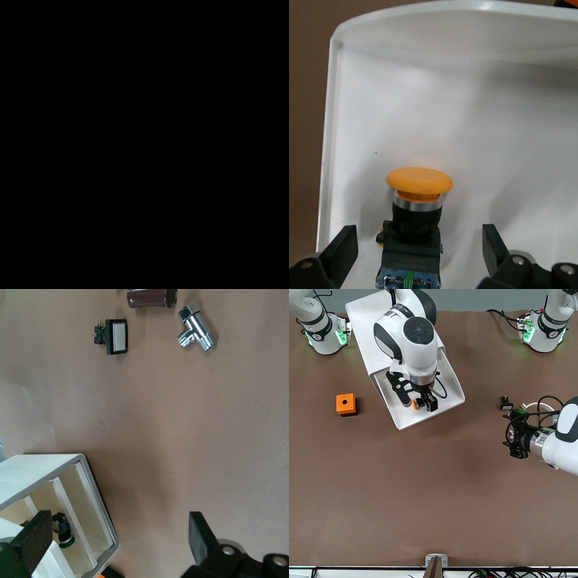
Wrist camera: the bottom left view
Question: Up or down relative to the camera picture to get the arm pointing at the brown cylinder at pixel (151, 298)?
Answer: up

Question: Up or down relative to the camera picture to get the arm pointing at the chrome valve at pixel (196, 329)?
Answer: up

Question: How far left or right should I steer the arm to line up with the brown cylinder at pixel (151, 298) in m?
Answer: 0.031 m to the right

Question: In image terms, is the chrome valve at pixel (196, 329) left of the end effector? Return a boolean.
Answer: false

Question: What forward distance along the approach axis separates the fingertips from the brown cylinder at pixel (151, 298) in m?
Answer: approximately 0.151 m

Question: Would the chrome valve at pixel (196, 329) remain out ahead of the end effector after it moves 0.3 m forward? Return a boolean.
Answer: false

